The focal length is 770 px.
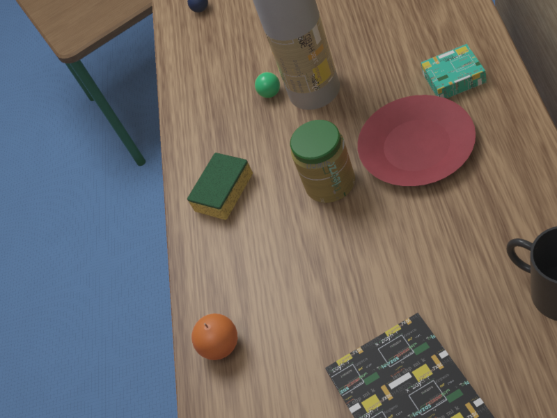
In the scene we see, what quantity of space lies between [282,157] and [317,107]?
0.359ft

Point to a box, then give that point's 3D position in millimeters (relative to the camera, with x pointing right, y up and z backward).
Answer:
(453, 72), at (272, 212, -1192)

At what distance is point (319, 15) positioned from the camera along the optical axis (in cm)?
115.7

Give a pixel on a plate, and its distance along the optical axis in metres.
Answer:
(416, 140), 1.165 metres

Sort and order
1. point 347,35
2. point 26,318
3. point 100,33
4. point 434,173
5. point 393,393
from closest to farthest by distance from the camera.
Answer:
point 393,393 < point 434,173 < point 347,35 < point 100,33 < point 26,318

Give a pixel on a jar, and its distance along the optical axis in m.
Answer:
(322,161), 1.068 m

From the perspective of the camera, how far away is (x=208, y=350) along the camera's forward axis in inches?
39.68

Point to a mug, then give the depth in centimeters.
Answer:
(546, 265), 98.0 centimeters

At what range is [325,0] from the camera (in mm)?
1413

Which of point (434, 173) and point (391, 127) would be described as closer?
point (434, 173)

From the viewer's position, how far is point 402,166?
114.5 cm

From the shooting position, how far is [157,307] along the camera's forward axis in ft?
6.53

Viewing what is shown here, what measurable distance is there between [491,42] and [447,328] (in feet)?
1.68

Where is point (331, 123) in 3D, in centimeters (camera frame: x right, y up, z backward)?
(7.5, 12.1, -108.9)

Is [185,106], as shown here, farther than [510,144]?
Yes

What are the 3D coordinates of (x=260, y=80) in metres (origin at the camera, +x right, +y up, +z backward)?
(-0.031, 0.214, -1.278)

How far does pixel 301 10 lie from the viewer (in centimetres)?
110.8

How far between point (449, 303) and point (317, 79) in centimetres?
42.2

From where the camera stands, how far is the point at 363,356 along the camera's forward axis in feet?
3.19

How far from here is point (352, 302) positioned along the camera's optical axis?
1.04 metres

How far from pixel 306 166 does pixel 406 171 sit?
0.524ft
